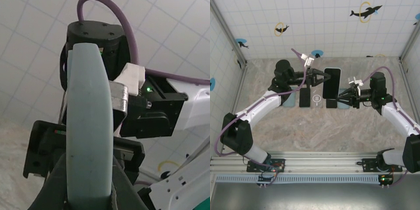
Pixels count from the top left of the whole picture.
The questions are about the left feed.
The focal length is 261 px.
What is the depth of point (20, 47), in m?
0.68
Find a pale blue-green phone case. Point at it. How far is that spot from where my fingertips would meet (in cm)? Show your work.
Where the fingertips would meet: at (87, 166), depth ~ 9.6 cm
Pale blue-green phone case: at (87, 115), depth ~ 6.7 cm
Forward = object depth - fingertip depth = 6.7 - 9.6 = -2.9 cm
Right of the fingertips ~ 0.0 cm
Down from the fingertips ~ -2.3 cm
Distance = sqrt(forward**2 + right**2 + down**2) = sqrt((-2.9)**2 + 0.0**2 + (-2.3)**2) = 3.7 cm
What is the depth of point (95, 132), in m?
0.07
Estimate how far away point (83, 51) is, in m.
0.09
